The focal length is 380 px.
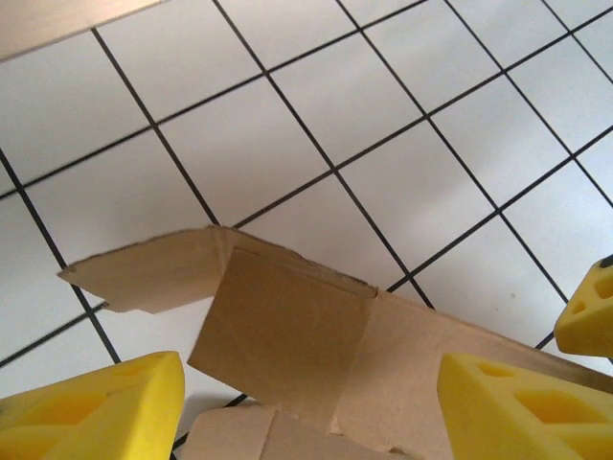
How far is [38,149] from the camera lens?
0.266 meters

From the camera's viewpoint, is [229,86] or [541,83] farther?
[541,83]

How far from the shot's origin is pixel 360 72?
0.326 metres

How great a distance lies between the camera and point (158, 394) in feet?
0.261

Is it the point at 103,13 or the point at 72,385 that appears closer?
the point at 72,385

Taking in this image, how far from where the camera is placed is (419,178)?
308 mm

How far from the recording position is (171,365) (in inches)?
3.40

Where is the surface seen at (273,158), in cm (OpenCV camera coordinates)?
(-2.4, -5.7, 29.3)

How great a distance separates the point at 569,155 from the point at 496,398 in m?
0.353

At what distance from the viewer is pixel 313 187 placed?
29.2 cm

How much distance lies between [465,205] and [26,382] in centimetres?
33.1

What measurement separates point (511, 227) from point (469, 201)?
0.135 feet

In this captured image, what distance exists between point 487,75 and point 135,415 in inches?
15.21

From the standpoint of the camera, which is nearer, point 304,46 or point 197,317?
point 197,317

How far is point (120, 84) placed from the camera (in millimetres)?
288

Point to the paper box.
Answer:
[287, 326]

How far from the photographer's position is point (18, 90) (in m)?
0.274

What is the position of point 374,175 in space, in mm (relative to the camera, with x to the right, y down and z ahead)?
(55, -45, 302)
